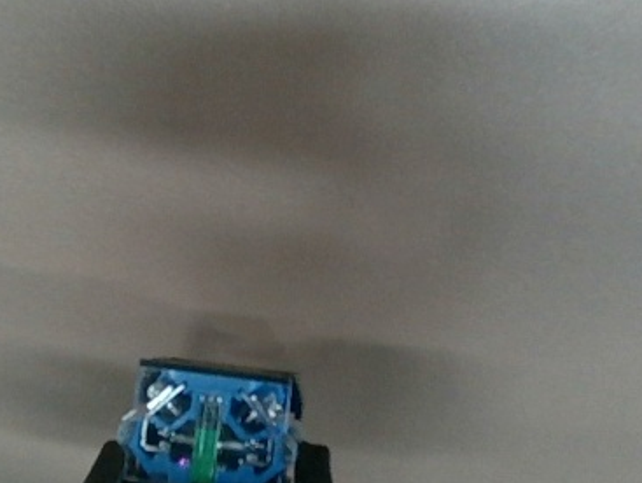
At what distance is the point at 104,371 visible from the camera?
0.593 ft

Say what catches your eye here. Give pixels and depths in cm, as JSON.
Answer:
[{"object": "button", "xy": [210, 448], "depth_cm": 13.8}]

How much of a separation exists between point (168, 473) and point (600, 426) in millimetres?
116

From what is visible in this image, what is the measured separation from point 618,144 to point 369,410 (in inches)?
3.56

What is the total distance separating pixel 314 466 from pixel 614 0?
11.8cm

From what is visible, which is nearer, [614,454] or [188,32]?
[188,32]

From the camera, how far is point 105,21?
147 mm

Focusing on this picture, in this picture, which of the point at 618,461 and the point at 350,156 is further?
the point at 618,461

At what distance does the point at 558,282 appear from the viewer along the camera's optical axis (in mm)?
171

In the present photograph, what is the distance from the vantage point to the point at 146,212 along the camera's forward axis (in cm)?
16.4

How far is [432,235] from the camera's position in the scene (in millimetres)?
166

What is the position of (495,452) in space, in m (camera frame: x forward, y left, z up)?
(0.190, -0.047, -0.058)

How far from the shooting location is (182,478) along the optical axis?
13.7 centimetres

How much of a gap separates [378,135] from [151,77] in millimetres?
54

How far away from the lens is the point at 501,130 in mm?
157

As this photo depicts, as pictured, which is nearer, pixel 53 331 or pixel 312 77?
pixel 312 77

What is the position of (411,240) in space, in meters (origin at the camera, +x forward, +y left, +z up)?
(0.167, -0.022, 0.000)

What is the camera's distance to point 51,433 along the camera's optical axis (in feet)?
0.62
